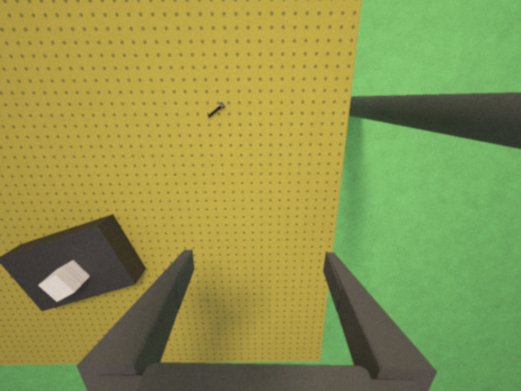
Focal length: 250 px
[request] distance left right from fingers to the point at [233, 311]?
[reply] Maybe 56 mm left.
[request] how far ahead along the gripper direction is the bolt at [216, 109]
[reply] The bolt at [216, 109]: 255 mm.
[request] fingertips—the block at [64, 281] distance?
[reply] roughly 382 mm
